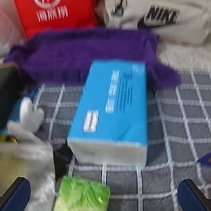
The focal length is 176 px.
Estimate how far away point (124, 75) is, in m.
0.241
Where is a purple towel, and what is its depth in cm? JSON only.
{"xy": [89, 52], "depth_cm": 39.6}
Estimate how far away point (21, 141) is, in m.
0.214
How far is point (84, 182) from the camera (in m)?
0.184
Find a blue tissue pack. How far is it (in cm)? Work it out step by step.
Pixel: (111, 112)
Edges: (75, 111), (146, 114)
Apparent size = sqrt((146 - 75)^2 + (114 - 111)^2) = 71 px
Physical size: about 8.6 cm
Depth = focal length * physical size / apparent size = 176 * 8.6 / 71 = 21.3 cm
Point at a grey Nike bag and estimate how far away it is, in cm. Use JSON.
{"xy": [160, 9], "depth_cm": 36.3}
